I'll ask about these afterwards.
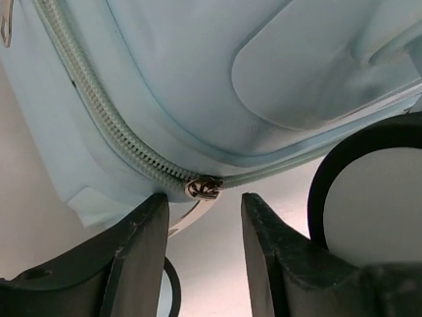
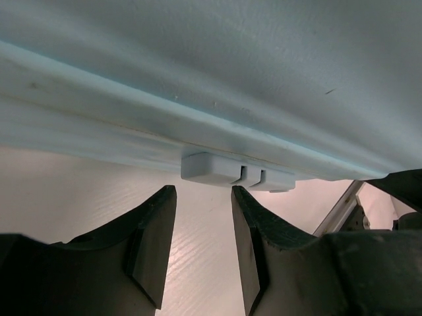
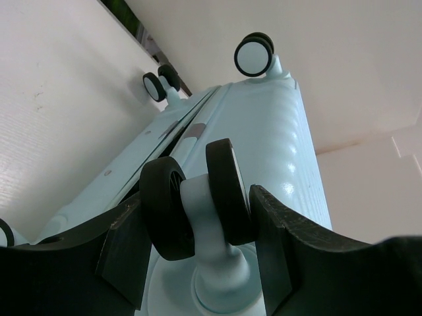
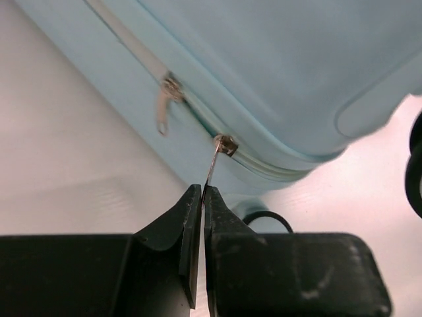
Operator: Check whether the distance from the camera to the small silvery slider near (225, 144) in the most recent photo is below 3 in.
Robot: no
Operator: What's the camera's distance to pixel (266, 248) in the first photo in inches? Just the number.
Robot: 3.5
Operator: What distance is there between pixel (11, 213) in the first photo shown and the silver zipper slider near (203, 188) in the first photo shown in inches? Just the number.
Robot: 5.1
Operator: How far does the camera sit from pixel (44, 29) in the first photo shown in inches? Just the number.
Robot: 5.9
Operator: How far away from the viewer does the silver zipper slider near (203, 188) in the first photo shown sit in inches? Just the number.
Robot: 5.8
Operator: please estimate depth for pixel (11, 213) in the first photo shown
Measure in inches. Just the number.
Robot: 8.5
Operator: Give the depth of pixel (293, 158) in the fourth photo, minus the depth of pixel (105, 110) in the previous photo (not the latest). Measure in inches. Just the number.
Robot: -9.6
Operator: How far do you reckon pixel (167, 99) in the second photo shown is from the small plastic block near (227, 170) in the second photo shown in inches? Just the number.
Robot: 2.7
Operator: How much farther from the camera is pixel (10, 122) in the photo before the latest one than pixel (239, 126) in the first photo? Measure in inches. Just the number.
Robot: 5.1
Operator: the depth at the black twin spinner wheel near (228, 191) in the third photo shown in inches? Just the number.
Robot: 4.3
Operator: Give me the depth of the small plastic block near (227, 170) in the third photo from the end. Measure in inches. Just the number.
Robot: 5.4
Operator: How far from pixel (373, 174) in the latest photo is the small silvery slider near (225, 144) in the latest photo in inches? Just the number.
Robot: 12.6
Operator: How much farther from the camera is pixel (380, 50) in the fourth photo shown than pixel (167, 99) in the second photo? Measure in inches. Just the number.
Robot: 0.9
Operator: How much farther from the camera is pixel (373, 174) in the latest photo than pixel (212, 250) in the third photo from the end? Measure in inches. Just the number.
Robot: 5.1
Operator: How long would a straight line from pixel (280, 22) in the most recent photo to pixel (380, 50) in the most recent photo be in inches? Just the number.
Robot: 1.6
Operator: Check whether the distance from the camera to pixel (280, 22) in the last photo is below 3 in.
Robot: no
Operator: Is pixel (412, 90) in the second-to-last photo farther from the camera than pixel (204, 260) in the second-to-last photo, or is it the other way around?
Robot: pixel (412, 90) in the second-to-last photo
